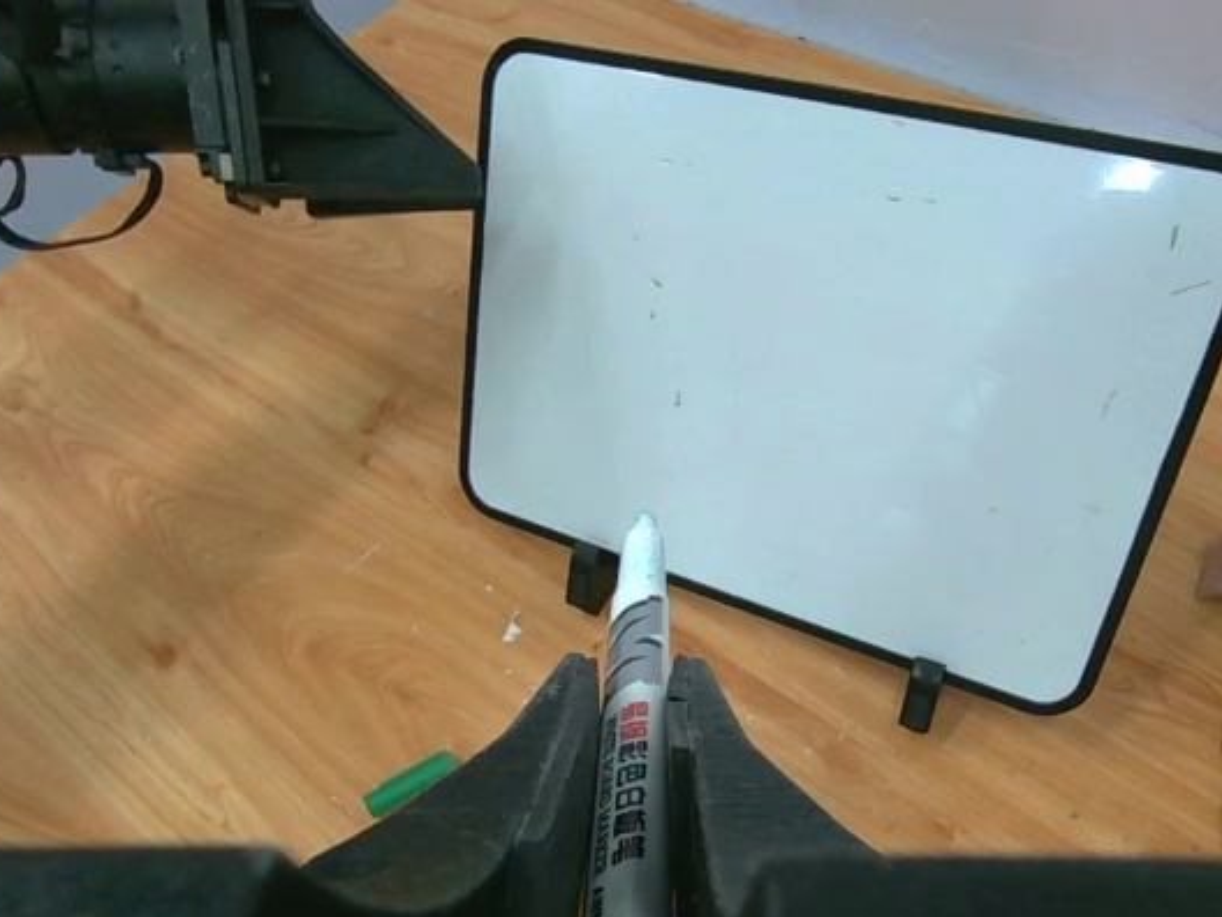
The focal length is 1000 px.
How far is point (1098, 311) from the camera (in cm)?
33.5
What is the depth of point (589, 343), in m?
0.43
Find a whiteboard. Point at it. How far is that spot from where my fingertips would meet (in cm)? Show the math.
Where the fingertips would meet: at (638, 681), depth ≈ 14.9 cm
Whiteboard: at (855, 311), depth ≈ 37.2 cm
Forward = object depth - fingertip depth = 37.2 - 14.9 = 22.3 cm
Right of the fingertips ≈ 7.2 cm
Down from the fingertips ≈ -10.9 cm
Total distance = √(forward² + right² + down²) = √(22.3² + 7.2² + (-10.9)²) = 25.8 cm
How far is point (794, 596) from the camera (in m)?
0.42
